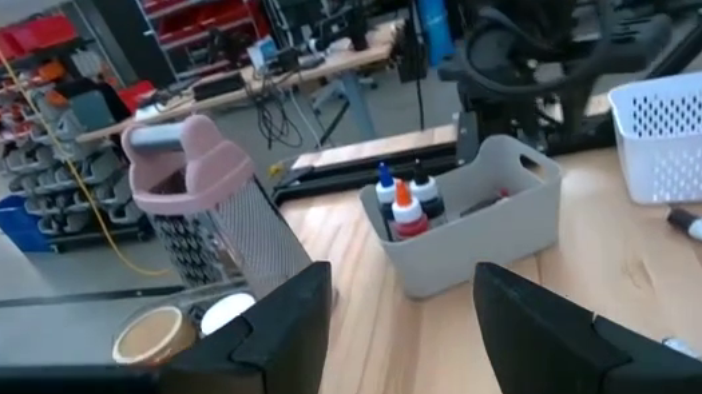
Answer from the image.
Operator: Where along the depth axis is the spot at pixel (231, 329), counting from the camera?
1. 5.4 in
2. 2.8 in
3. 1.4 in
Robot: 2. 2.8 in
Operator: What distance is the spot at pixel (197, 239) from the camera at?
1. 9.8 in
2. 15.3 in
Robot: 2. 15.3 in
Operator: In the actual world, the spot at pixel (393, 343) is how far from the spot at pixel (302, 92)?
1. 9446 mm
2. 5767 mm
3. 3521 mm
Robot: 3. 3521 mm
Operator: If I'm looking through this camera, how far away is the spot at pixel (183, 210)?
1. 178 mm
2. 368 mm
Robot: 2. 368 mm
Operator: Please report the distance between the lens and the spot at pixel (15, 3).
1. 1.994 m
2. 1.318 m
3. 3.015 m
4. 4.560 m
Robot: 4. 4.560 m
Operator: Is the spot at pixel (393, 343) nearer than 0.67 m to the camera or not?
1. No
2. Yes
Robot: 2. Yes
